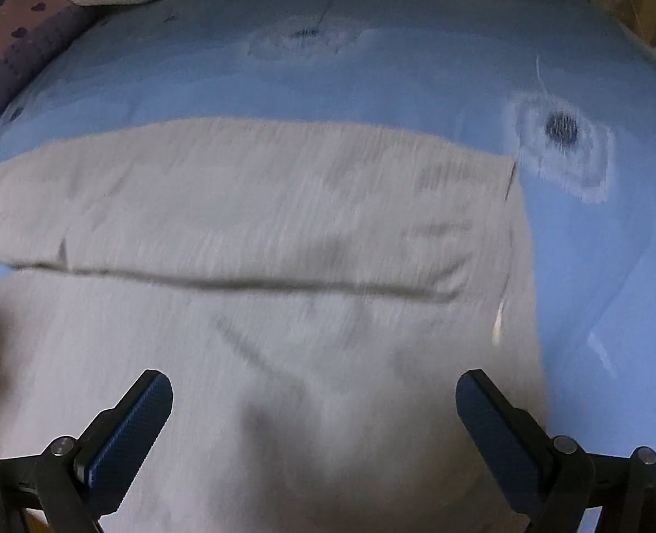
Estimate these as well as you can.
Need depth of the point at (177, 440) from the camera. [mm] approximately 151 millimetres
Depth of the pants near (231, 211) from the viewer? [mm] approximately 227 millimetres
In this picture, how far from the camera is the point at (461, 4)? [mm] approximately 406 millimetres
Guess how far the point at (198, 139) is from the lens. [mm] approximately 274 millimetres
